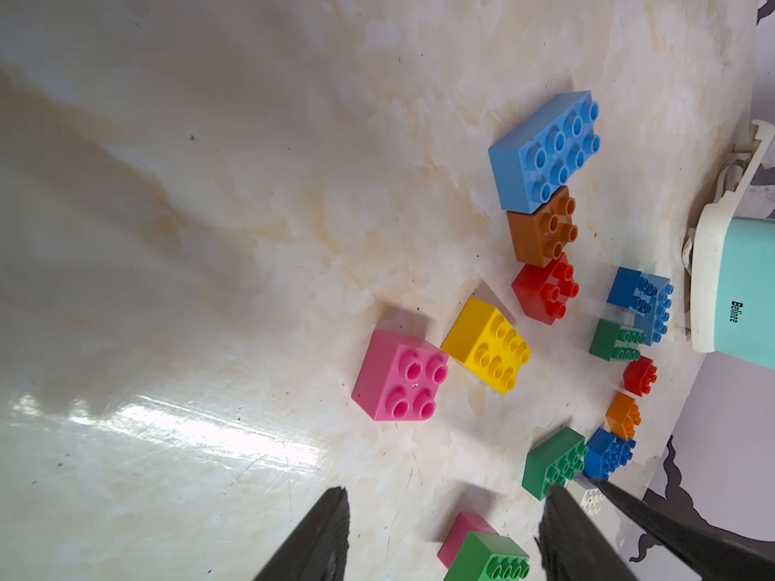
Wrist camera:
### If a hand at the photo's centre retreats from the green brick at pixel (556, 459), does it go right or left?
left

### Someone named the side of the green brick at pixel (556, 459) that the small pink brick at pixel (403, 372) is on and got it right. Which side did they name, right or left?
left

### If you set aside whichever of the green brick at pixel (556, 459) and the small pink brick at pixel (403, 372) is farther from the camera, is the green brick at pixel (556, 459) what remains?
no

